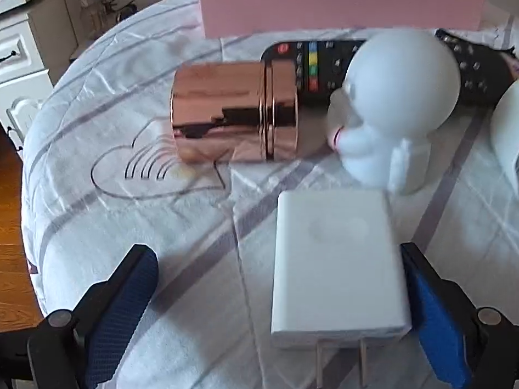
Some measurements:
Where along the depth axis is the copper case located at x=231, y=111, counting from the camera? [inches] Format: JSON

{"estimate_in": 5.3}

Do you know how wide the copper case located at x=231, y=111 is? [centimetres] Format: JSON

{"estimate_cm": 5.2}

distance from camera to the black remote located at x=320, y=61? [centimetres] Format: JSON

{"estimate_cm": 18.3}

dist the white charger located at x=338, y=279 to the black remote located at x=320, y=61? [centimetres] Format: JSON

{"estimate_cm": 12.8}

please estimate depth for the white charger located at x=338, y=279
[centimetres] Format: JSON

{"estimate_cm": 9.0}

